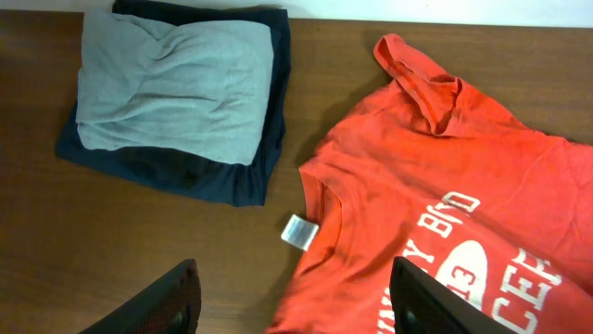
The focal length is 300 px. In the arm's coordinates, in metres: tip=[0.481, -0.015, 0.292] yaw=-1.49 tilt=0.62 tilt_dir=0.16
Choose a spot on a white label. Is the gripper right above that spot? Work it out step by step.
White label: at (299, 232)
Spot straight below the gripper: (309, 231)
Gap right in the picture ≈ -0.012 m
Gap up in the picture ≈ -0.001 m
Picture right, in the arm's axes = (cos(yaw), sin(yaw)) = (cos(-1.49), sin(-1.49)) = (0.081, -0.997)
Picture up, in the arm's axes = (-sin(yaw), cos(yaw)) = (0.997, 0.081)
Move = gap right × picture right + gap up × picture up = -0.012 × (0.081, -0.997) + (-0.001) × (0.997, 0.081) = (-0.002, 0.012) m
Goal = tip + move = (0.481, -0.015) + (-0.002, 0.012) = (0.479, -0.003) m
Length of the move = √((-0.002)² + 0.012²) = 0.012 m
Lined up (within 0.02 m)? 0.012 < 0.02, so yes
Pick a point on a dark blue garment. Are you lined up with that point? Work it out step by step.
Dark blue garment: at (171, 171)
Spot straight below the gripper: (309, 231)
Gap right in the picture ≈ -0.165 m
Gap up in the picture ≈ 0.072 m
Picture right, in the arm's axes = (cos(yaw), sin(yaw)) = (cos(-1.49), sin(-1.49)) = (0.081, -0.997)
Picture up, in the arm's axes = (-sin(yaw), cos(yaw)) = (0.997, 0.081)
Move = gap right × picture right + gap up × picture up = -0.165 × (0.081, -0.997) + 0.072 × (0.997, 0.081) = (0.058, 0.170) m
Goal = tip + move = (0.481, -0.015) + (0.058, 0.170) = (0.539, 0.155) m
Length of the move = √(0.058² + 0.170²) = 0.180 m
Lined up (within 0.02 m)? 0.180 ≥ 0.02, so no
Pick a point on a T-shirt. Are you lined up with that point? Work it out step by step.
T-shirt: at (446, 188)
Spot straight below the gripper: (309, 231)
Gap right in the picture ≈ 0.177 m
Gap up in the picture ≈ 0.055 m
Picture right, in the arm's axes = (cos(yaw), sin(yaw)) = (cos(-1.49), sin(-1.49)) = (0.081, -0.997)
Picture up, in the arm's axes = (-sin(yaw), cos(yaw)) = (0.997, 0.081)
Move = gap right × picture right + gap up × picture up = 0.177 × (0.081, -0.997) + 0.055 × (0.997, 0.081) = (0.069, -0.172) m
Goal = tip + move = (0.481, -0.015) + (0.069, -0.172) = (0.550, -0.187) m
Length of the move = √(0.069² + (-0.172)²) = 0.185 m
Lined up (within 0.02 m)? 0.185 ≥ 0.02, so no
